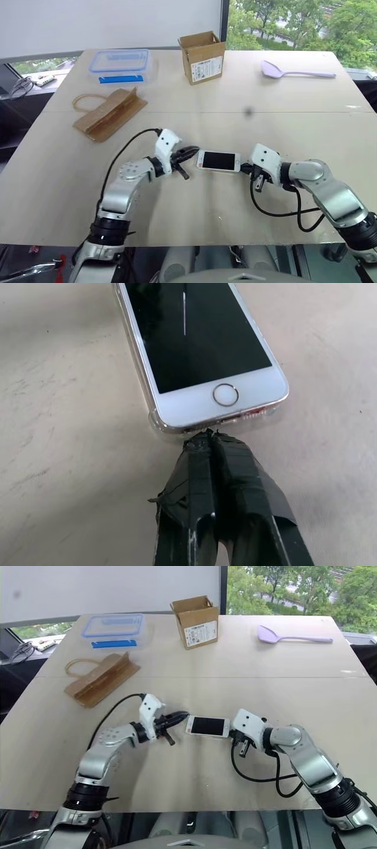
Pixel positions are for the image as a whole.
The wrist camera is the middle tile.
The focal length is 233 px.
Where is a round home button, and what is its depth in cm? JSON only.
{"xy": [226, 394], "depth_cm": 10.0}
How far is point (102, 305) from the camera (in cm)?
12.8
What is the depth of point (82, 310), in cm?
12.7
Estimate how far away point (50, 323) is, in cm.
12.3
